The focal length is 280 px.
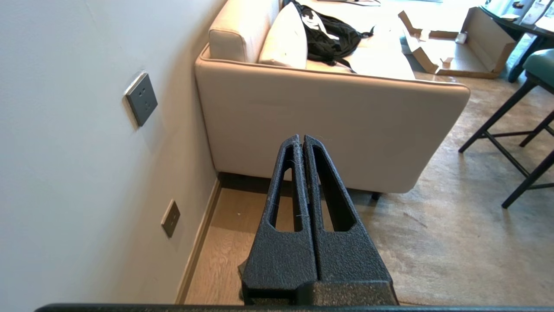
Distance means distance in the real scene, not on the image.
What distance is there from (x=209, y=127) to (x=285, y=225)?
20.98 inches

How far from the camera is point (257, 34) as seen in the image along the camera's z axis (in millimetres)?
978

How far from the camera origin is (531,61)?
1146mm

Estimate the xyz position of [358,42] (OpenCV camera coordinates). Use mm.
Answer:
(423, -615, 1457)

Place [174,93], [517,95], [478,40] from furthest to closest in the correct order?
[478,40] → [517,95] → [174,93]

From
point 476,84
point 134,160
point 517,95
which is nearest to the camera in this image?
point 134,160

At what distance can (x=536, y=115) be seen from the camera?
1.834 metres

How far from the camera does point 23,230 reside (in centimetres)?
36.6

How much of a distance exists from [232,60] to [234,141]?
1.049 feet

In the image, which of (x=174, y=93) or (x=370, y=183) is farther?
(x=370, y=183)

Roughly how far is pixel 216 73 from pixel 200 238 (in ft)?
2.137

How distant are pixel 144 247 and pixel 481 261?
128.0 centimetres

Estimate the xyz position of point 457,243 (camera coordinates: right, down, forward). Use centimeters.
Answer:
(78.0, 35.3, 120.9)

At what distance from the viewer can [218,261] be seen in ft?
3.724

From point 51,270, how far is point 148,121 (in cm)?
33.8

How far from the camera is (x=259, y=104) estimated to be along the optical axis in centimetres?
93.6

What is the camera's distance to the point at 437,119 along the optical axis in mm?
890

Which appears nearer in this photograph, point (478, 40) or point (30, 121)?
point (30, 121)

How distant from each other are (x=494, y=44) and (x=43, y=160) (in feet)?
8.991

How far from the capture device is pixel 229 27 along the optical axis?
82.6 cm

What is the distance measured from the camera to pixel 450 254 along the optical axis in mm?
1178

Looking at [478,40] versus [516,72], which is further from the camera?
[478,40]

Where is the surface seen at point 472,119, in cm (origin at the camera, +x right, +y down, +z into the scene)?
(124.1, -26.8, 177.7)
